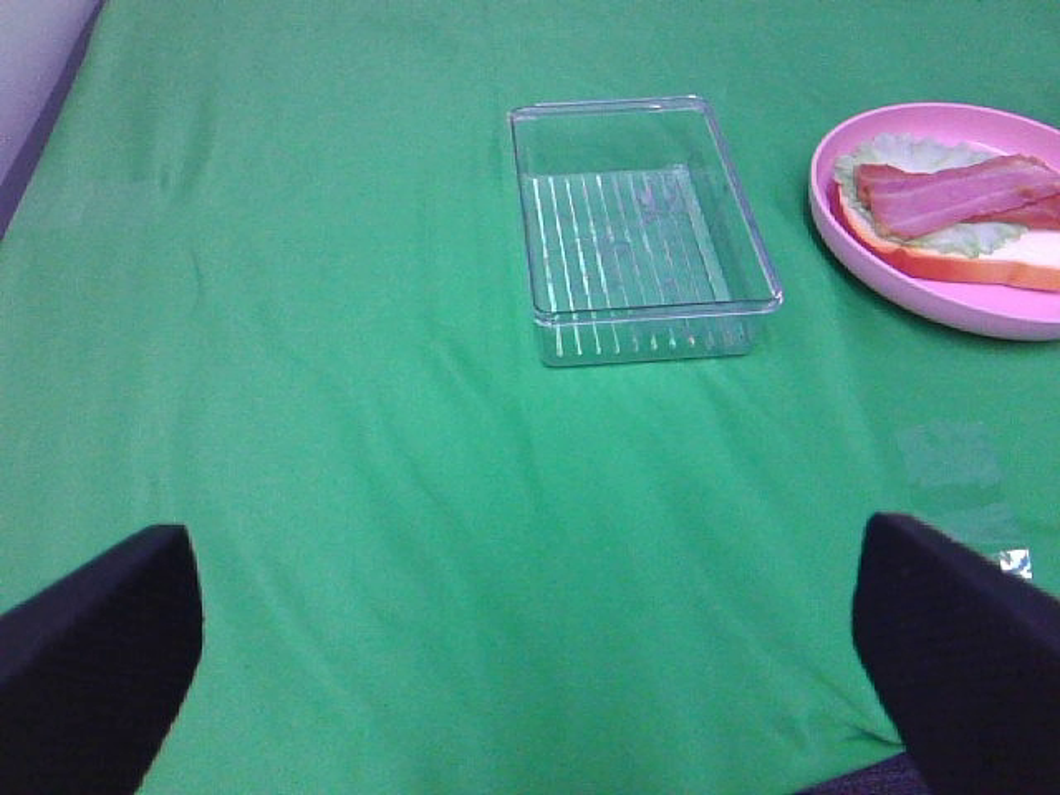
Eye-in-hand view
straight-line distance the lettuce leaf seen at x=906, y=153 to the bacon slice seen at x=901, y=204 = 2.5 inches
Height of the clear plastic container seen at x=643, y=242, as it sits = 1.8 inches
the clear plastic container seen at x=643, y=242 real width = 5.5 inches
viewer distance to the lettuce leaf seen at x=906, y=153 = 21.6 inches
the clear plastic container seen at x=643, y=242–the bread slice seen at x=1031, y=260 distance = 8.8 inches
